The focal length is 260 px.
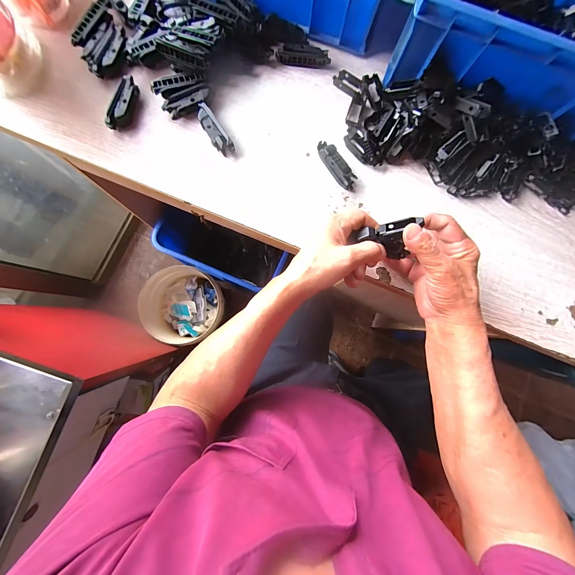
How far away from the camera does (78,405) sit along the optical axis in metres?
0.419

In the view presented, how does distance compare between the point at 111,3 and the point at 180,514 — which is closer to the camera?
the point at 180,514

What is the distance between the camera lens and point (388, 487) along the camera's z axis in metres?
0.250

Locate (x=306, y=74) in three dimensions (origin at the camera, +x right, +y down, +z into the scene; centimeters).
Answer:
(3.0, -33.1, 39.8)

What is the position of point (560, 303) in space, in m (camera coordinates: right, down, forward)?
(0.400, 0.023, 0.375)

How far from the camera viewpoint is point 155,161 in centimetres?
36.1

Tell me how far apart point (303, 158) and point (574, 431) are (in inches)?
68.42

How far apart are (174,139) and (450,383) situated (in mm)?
480

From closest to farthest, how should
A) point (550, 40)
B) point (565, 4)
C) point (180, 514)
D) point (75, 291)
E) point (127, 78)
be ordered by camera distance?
point (180, 514) < point (550, 40) < point (127, 78) < point (565, 4) < point (75, 291)

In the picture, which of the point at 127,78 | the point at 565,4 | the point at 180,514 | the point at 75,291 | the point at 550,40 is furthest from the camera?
the point at 75,291

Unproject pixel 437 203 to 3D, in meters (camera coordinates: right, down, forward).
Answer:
(0.225, -0.126, 0.384)

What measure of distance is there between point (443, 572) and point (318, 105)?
53.3cm

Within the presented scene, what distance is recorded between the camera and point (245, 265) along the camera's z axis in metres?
1.037

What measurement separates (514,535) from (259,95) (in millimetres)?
596

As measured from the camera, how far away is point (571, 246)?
1.281 ft

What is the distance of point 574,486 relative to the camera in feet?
2.530

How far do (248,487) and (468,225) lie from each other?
0.438 metres

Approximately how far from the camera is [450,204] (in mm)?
388

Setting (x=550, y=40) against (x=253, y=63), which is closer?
(x=550, y=40)

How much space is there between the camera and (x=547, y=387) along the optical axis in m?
1.184

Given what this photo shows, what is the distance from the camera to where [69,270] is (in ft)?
3.303

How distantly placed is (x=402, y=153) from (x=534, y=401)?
136.7 centimetres

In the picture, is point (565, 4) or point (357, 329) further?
point (357, 329)
